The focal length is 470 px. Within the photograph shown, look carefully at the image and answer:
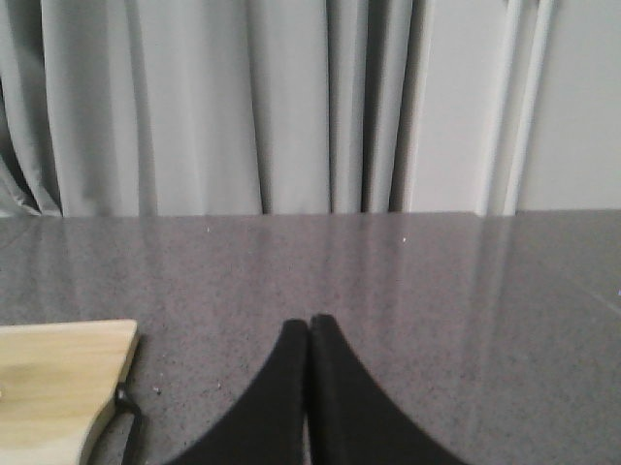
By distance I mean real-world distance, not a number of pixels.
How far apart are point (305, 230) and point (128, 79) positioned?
329mm

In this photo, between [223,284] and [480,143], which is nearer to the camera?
[223,284]

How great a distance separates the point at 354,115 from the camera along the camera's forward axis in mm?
718

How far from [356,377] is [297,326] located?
0.98 inches

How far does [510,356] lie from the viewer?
410 mm

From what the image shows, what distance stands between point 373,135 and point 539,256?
29.8 centimetres

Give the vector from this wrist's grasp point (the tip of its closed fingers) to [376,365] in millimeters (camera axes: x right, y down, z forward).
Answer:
(51, 87, 275)

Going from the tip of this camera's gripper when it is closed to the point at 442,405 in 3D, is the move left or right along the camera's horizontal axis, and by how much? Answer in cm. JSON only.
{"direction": "right", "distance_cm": 9.4}

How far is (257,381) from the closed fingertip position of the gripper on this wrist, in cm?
3.5

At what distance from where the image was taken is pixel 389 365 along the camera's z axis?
393 mm

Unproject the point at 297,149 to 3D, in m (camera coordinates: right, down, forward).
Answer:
(-0.026, -0.112, 0.731)

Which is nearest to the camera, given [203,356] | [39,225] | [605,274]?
[203,356]

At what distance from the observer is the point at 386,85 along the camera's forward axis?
2.336 feet

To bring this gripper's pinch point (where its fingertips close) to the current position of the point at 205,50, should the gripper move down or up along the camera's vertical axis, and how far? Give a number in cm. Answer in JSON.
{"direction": "up", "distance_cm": 26.6}

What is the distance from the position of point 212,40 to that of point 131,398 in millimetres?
484

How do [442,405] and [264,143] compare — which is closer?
[442,405]

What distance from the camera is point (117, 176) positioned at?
72.1 cm

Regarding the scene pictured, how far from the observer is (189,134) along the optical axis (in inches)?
27.92

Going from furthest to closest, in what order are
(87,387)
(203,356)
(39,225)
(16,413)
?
1. (39,225)
2. (203,356)
3. (87,387)
4. (16,413)

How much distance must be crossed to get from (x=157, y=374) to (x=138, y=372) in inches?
0.63

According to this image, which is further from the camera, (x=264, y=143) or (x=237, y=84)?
(x=264, y=143)

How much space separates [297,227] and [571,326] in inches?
14.66

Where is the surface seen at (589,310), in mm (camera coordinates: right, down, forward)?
(281, 90, 490)

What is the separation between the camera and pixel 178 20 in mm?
651

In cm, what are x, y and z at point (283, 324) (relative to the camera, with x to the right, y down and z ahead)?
(-2.9, 9.7, 45.2)

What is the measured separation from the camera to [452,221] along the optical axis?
29.11 inches

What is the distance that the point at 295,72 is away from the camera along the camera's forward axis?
0.689 m
